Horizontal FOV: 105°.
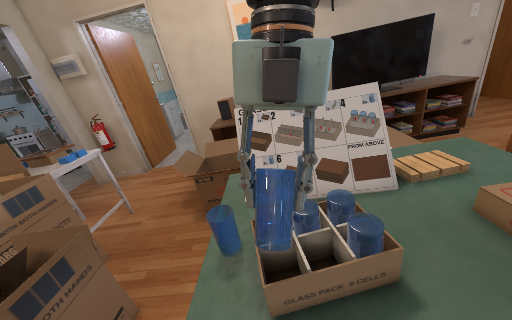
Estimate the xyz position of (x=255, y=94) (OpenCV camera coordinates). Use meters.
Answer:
(-0.001, -0.066, 0.199)

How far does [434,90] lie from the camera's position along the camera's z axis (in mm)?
2510

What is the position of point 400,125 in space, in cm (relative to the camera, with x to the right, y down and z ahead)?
(175.4, -41.9, 238.8)

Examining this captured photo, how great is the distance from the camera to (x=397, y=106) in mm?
2328

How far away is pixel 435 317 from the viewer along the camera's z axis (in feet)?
0.92

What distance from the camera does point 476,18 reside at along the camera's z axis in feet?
7.22

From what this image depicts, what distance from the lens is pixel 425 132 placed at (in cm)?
230.7

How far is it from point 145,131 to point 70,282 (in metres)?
2.73

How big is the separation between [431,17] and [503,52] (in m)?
2.02

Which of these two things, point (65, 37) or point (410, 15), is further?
point (65, 37)

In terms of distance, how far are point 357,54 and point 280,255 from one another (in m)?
2.50

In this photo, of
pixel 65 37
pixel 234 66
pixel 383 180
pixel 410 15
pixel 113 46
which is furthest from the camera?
pixel 113 46

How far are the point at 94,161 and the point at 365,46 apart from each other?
387.5cm

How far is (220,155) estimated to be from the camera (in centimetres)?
207.0

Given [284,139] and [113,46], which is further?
[113,46]

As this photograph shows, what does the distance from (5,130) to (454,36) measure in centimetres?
777.6

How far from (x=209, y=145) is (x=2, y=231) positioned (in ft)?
4.93

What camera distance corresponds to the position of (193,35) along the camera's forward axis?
7.686 feet

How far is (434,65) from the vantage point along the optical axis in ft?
7.91

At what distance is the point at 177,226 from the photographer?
1798mm

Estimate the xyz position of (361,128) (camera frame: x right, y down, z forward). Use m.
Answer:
(0.295, -0.088, 0.551)

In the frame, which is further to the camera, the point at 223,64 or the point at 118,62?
the point at 118,62

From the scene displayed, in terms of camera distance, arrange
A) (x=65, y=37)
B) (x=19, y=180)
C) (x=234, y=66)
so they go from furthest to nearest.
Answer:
(x=65, y=37), (x=19, y=180), (x=234, y=66)
